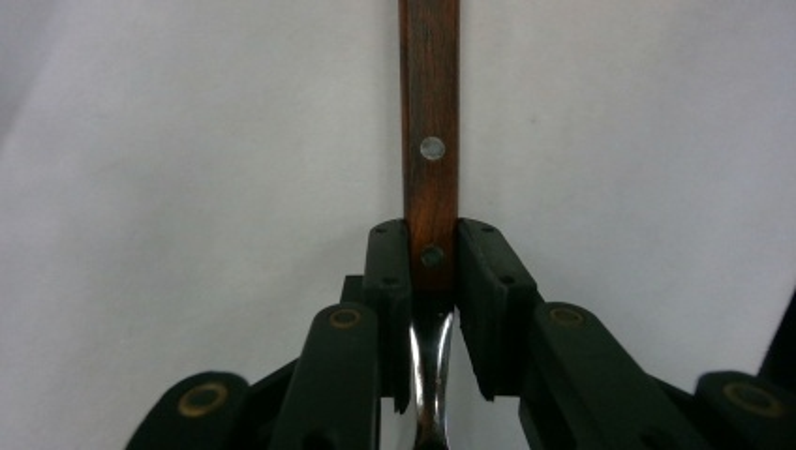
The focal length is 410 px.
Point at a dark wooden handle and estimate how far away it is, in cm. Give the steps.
Pixel: (427, 70)
Edge pixels: (404, 145), (457, 145)
Apparent span = 457 − 404 = 53 px
Real span ≈ 1.1 cm
Distance from the camera = focal length × real span / apparent span = 410 × 1.1 / 53 = 8.5 cm
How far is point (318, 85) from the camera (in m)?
0.11
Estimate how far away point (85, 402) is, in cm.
10.7
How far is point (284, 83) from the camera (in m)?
0.11
